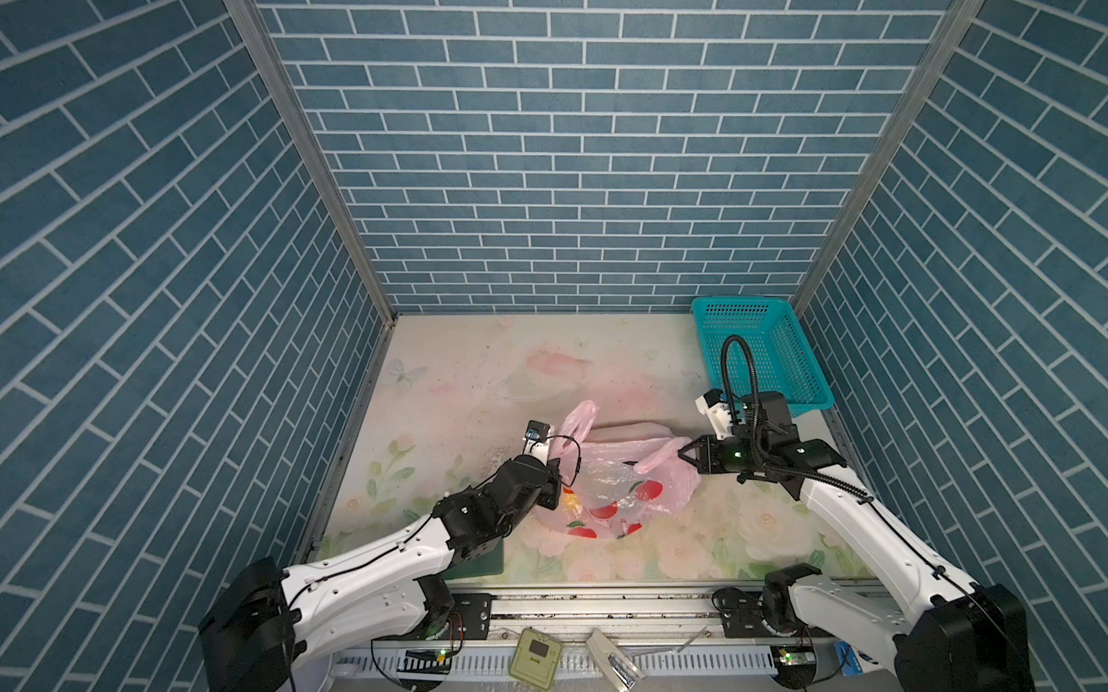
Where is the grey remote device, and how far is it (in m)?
(598, 642), 0.707 m
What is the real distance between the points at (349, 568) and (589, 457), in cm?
43.7
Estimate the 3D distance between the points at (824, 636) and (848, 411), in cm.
52.4
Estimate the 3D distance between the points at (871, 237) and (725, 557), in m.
0.766
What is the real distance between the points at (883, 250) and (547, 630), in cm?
102.5
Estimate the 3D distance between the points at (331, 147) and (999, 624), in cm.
125.6
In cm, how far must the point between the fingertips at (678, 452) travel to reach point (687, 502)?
9.0
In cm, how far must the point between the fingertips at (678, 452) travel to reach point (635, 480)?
10.6
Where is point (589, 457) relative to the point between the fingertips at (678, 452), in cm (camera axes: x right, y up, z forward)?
-17.1, -0.7, -0.7
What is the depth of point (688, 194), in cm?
98.7
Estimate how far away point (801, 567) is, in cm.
69.1
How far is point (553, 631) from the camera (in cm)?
74.3
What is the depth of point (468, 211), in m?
1.019
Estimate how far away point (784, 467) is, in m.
0.587
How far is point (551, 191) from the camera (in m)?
0.985
